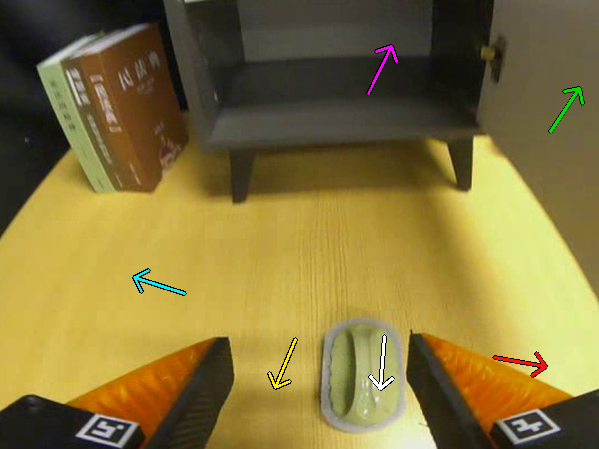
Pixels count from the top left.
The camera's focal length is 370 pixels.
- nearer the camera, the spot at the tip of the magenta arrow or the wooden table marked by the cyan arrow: wooden table marked by the cyan arrow
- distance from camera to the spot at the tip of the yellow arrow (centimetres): 31.2
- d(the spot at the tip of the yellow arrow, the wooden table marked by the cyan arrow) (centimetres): 23.4
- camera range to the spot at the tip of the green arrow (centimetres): 19.8
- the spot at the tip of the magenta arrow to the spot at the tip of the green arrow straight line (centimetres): 49.4
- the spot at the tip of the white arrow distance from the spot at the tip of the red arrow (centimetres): 16.9
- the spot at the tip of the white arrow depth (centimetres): 27.8
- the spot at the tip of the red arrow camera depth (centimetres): 27.6
